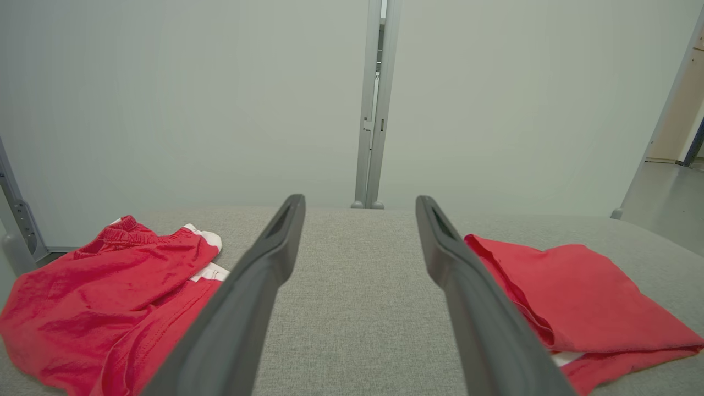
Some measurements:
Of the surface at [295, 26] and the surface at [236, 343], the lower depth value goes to the surface at [236, 343].
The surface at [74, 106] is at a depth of 67.2 cm.
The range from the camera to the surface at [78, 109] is 67.5 cm.
